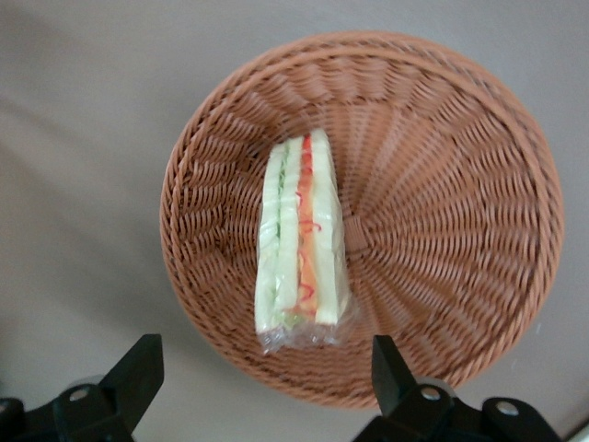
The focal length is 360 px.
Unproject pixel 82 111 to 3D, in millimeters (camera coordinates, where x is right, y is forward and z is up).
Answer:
(-194, 320, 103)

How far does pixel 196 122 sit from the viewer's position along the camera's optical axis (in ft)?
0.824

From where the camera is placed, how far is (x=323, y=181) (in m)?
0.245

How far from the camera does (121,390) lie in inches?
4.49

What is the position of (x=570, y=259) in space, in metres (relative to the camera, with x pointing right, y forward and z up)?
(0.229, 0.298, -0.028)

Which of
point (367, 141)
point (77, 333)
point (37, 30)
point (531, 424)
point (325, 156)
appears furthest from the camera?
point (77, 333)

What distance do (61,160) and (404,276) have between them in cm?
33.7

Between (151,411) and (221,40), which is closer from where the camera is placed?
(221,40)

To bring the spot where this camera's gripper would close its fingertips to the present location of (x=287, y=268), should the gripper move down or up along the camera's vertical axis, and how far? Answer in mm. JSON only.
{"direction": "up", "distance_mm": 27}

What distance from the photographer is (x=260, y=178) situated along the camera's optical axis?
0.302 metres

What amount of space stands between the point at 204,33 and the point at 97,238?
0.735ft

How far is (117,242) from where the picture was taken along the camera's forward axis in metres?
0.359

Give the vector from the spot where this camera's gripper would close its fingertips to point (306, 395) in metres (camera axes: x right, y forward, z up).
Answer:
(0.020, 0.146, -0.095)

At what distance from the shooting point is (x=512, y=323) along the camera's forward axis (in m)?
0.263

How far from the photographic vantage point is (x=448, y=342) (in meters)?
0.298

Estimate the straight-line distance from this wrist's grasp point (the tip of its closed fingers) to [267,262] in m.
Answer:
0.065

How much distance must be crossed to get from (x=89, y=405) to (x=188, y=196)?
7.78 inches

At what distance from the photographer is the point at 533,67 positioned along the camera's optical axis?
0.258 metres

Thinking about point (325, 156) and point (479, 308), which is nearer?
point (325, 156)

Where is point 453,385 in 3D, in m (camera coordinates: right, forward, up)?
(0.125, 0.285, -0.128)

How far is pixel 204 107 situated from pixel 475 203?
0.720ft

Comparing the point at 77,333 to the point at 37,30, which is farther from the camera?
the point at 77,333

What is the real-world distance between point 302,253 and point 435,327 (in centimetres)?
16.3

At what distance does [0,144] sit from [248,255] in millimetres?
264

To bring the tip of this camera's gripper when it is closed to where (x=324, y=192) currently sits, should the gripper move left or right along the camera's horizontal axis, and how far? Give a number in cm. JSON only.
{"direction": "right", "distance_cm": 3.0}

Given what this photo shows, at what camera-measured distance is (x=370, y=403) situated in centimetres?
30.3

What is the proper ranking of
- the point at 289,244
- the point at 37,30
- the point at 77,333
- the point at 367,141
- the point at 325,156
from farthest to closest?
1. the point at 77,333
2. the point at 37,30
3. the point at 367,141
4. the point at 325,156
5. the point at 289,244
